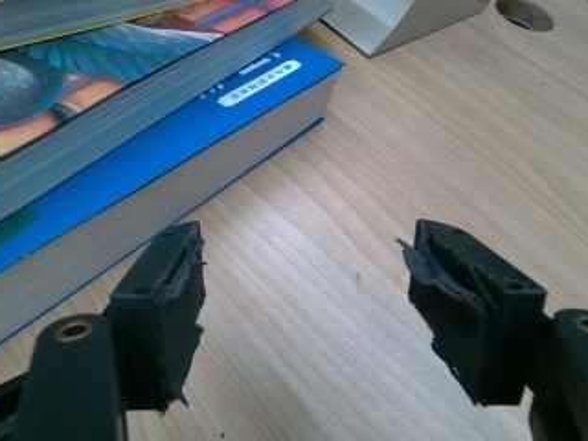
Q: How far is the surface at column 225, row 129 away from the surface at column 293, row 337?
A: 3.3 inches
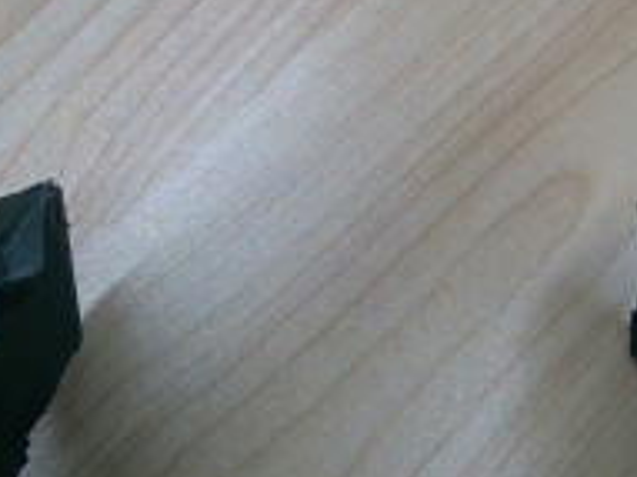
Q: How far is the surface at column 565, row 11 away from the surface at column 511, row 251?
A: 1.9 inches
